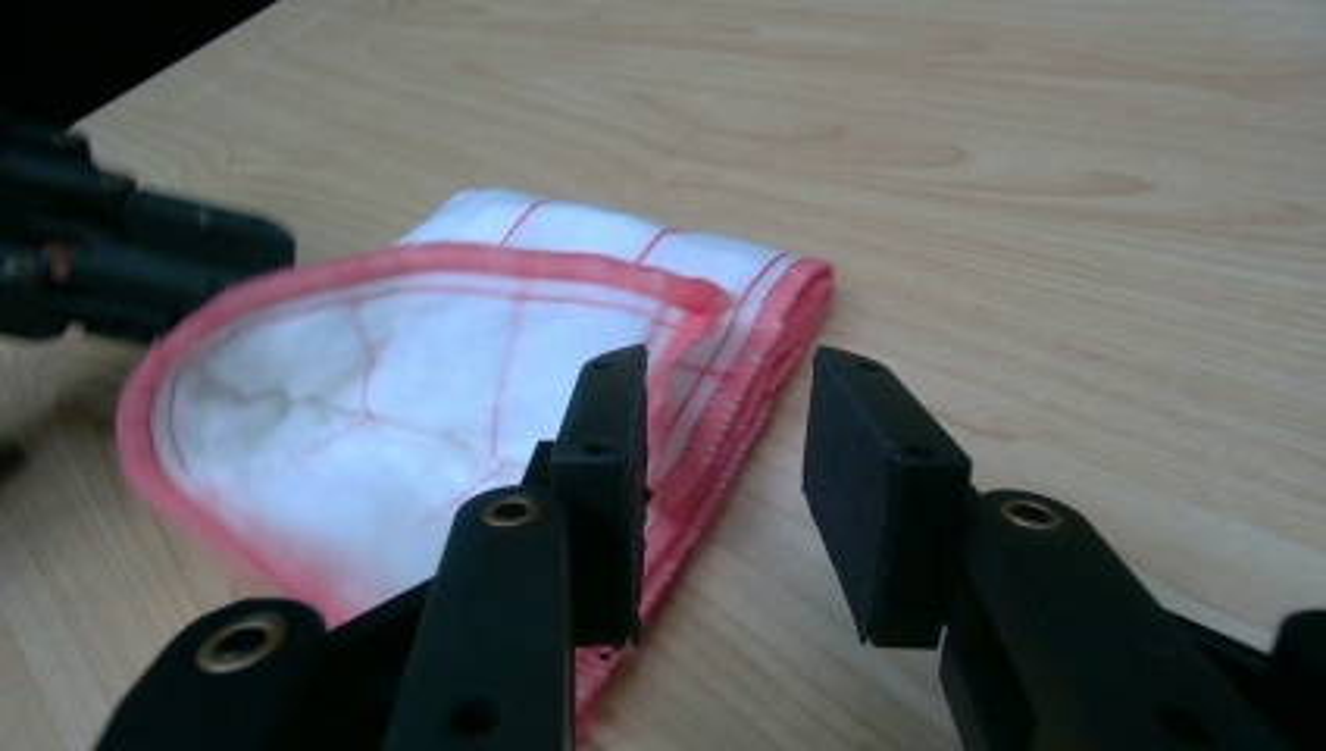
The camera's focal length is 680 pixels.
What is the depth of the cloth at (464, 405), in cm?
16.6
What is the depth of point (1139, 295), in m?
0.17
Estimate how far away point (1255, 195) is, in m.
0.18
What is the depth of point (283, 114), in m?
0.37
